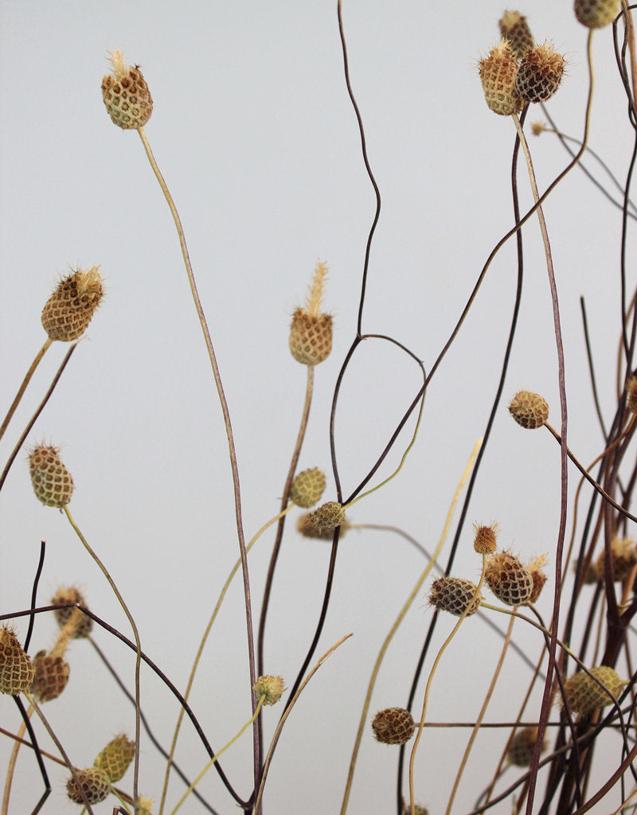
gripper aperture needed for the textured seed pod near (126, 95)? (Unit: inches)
About 0.4 in.
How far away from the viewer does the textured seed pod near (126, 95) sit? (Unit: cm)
About 23.6 cm.
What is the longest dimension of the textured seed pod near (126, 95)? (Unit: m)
About 0.016 m.
